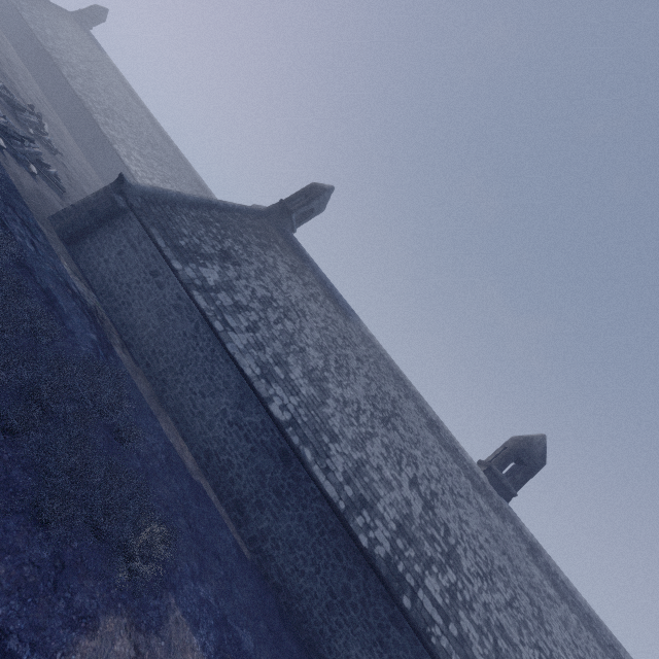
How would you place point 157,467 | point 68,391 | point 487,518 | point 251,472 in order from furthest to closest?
1. point 487,518
2. point 251,472
3. point 157,467
4. point 68,391

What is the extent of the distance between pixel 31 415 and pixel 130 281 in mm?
8366

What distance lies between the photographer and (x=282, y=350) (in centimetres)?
1323

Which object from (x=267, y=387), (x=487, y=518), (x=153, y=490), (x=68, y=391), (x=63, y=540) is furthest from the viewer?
(x=487, y=518)

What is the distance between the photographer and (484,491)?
16.2 metres

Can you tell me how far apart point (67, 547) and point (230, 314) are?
8.72 metres

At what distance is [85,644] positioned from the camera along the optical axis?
4223 mm

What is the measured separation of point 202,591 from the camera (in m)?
6.91

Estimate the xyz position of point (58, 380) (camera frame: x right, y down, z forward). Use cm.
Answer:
(-526, 99, 638)

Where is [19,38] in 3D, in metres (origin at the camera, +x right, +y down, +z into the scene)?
(-35.71, -33.46, 37.91)

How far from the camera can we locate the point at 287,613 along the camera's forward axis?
962 centimetres

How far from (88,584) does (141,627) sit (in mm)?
1143

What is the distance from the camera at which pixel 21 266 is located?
8.70 m

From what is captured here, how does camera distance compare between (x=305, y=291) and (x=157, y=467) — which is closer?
(x=157, y=467)

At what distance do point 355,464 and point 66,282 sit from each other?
1140 centimetres

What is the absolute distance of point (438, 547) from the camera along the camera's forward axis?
38.8 ft

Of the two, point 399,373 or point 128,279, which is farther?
point 399,373

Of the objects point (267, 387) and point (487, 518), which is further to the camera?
point (487, 518)

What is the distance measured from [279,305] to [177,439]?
690 cm

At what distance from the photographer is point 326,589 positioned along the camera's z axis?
9797 mm

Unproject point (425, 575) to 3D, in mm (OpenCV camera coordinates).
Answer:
(3127, 7977, 10703)

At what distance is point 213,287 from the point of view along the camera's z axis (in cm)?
1306

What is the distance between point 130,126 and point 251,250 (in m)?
35.1
